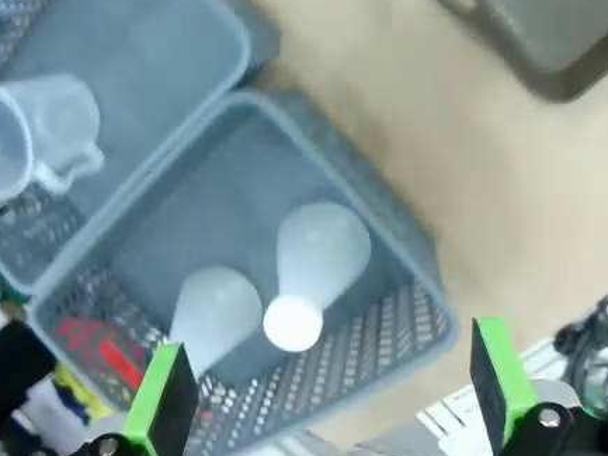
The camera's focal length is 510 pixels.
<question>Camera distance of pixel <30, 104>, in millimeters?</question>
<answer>360</answer>
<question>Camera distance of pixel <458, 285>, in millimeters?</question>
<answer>455</answer>
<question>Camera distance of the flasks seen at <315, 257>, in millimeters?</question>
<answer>388</answer>
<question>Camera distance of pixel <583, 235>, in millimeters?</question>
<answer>412</answer>
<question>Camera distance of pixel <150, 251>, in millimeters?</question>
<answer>503</answer>
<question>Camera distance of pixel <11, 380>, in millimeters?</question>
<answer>1239</answer>
